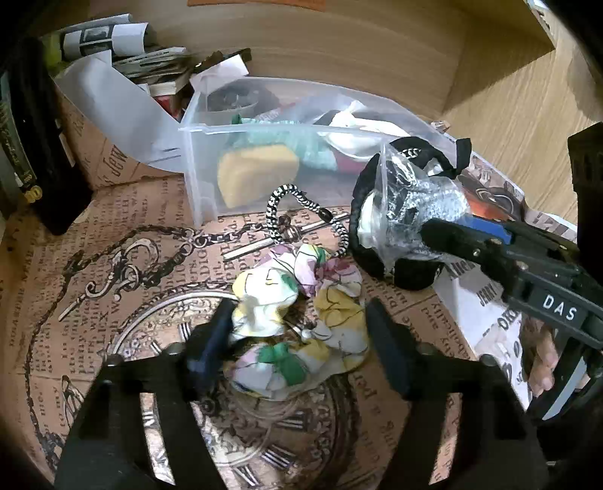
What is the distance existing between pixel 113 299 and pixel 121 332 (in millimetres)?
26

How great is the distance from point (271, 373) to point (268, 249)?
88mm

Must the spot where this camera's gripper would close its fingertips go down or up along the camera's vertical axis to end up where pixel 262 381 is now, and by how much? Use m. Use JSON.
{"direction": "down", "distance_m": 0.024}

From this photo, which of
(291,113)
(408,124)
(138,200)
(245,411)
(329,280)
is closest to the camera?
(245,411)

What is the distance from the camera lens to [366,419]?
87mm

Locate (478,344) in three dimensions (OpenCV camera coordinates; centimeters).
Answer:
(13.0, 7.4, 12.1)

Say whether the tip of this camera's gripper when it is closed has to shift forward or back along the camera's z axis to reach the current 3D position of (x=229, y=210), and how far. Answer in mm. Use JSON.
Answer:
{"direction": "forward", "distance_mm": 34}

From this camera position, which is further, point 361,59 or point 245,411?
point 361,59

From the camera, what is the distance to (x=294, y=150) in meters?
0.137

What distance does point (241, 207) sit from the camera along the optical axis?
0.166 metres

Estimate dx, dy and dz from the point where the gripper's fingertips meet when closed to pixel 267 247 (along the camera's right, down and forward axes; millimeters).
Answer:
(-23, -32, 28)

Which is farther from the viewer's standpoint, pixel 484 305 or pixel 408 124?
pixel 408 124

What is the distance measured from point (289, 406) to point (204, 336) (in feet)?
0.173

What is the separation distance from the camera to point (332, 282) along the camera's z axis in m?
0.120

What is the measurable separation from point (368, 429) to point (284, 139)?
0.166 metres

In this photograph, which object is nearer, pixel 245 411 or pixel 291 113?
pixel 245 411

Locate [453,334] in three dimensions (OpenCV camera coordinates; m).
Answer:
(0.106, 0.063, 0.126)

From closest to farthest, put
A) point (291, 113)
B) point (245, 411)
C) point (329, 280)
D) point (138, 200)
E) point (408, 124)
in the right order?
point (245, 411) → point (329, 280) → point (138, 200) → point (408, 124) → point (291, 113)

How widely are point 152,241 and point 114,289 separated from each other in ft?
0.156

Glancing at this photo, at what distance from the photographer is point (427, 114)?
1.323ft

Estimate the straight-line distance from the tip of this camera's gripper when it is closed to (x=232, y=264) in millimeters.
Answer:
52

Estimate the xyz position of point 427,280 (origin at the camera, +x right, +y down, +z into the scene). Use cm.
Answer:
(8.7, 2.5, 14.0)

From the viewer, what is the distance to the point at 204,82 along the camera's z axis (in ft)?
0.722

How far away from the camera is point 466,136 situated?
0.357 meters

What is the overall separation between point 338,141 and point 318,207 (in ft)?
0.174

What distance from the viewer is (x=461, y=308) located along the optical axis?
0.142m

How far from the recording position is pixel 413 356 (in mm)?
70
